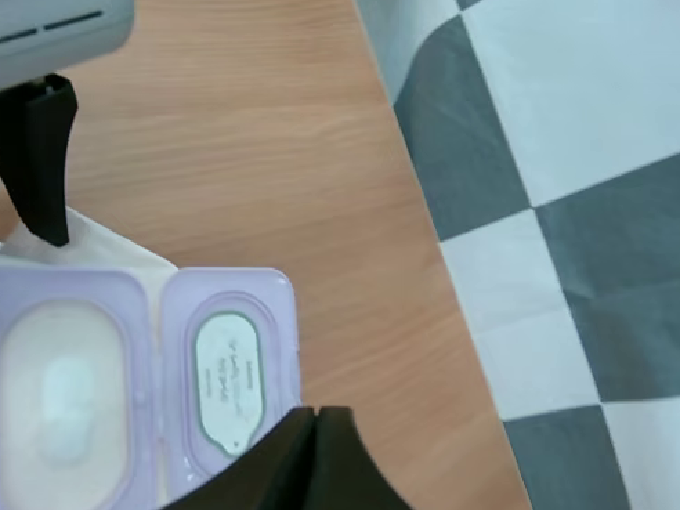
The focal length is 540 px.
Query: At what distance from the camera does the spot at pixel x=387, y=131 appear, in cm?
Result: 44.3 centimeters
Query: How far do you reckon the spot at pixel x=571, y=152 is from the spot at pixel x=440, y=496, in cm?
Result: 26.7 centimeters
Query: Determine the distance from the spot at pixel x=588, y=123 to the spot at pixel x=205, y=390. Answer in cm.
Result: 30.2 centimeters
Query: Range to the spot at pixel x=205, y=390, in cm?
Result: 24.8 centimeters
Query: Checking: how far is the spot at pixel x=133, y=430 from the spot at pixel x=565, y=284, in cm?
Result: 30.7 centimeters
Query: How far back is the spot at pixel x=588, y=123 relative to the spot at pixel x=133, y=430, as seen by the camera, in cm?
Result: 13.8 centimeters
